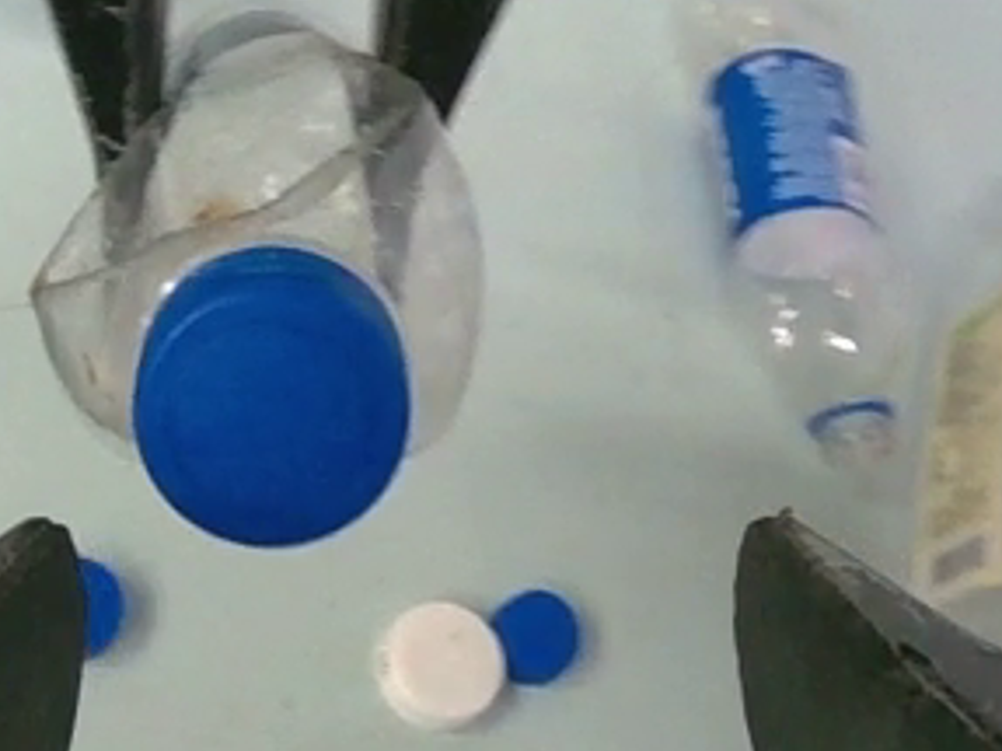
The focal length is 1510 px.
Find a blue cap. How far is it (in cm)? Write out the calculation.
Position in the image: (270, 392)
Edges: (272, 246), (272, 546)
Size in the image = 546 - 246 = 300 px
Physical size ≈ 3.2 cm
Depth = focal length × physical size / size in the image = 1510 × 3.2 / 300 = 16.1 cm
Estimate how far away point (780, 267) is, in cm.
57.4
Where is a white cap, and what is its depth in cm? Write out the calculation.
Position in the image: (434, 647)
Edges: (395, 620), (486, 712)
Size in the image = √((486 - 395)² + (712 - 620)²) = 129 px
Physical size ≈ 4.1 cm
Depth = focal length × physical size / size in the image = 1510 × 4.1 / 129 = 48.0 cm
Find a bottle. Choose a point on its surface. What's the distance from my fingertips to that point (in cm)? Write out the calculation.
Where the fingertips would meet: pixel (403, 550), depth ≈ 14.9 cm
Bottle: pixel (260, 281), depth ≈ 15.9 cm
Ahead = object depth - fingertip depth = 15.9 - 14.9 = 1.0 cm
Right of the fingertips ≈ -1.5 cm
Down from the fingertips ≈ -2.7 cm
Distance = √(ahead² + right² + down²) = √(1.0² + (-1.5)² + (-2.7)²) = 3.2 cm
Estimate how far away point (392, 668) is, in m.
0.472
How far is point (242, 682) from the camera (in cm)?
46.0
